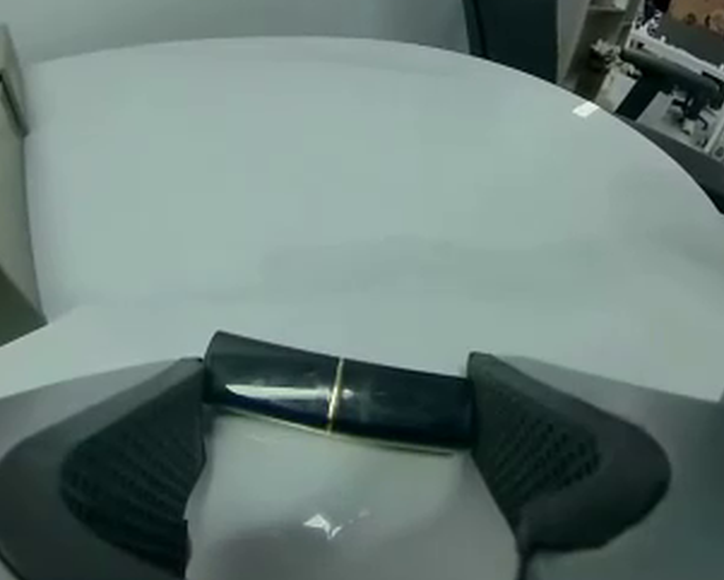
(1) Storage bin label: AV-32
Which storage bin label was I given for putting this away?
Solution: Bin AV-32
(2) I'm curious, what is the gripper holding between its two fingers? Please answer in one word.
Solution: Tube
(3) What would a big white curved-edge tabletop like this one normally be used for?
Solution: It is normally used for setting things on or working at.
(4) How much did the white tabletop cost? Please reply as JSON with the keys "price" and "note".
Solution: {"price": null, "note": "The photo can't show what the tabletop cost."}
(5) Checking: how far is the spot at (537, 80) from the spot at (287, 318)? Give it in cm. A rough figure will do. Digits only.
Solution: 36
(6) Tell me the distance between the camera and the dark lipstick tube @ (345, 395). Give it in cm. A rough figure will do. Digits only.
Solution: 9
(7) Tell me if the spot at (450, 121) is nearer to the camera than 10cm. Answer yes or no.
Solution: No
